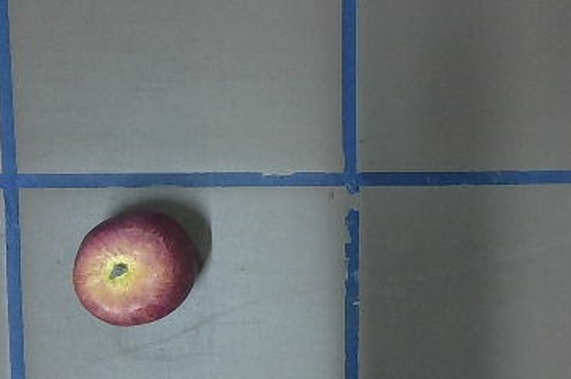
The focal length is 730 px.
Which side should I shove the red apple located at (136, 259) from, right or left, so it slides out of the frame across the more distant side edge?
(A) right
(B) left
Answer:
B
Which half of the photo would a careless crop have to discard to lose the red apple, left or right?
(A) left
(B) right
Answer:
A
